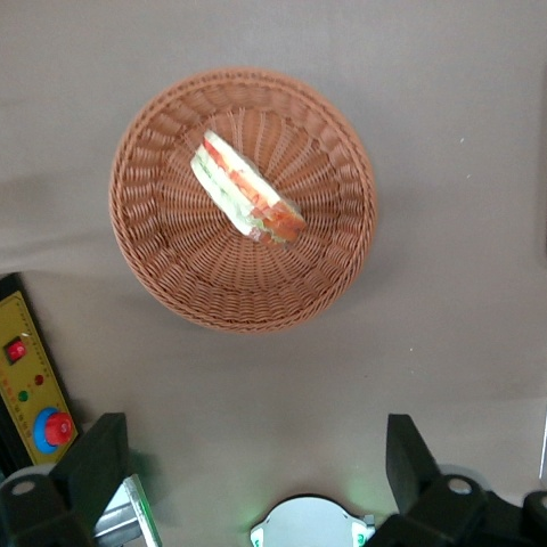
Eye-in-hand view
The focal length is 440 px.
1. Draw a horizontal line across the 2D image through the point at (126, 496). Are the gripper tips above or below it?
above
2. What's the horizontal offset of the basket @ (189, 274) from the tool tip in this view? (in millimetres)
left 116
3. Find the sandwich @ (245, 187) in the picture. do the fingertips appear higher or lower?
lower
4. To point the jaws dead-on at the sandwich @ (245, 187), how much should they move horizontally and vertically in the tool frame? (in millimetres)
left 33 and up 96
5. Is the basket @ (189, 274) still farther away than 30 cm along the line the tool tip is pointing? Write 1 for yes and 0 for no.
1
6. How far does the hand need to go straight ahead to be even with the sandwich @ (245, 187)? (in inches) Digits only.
11.1
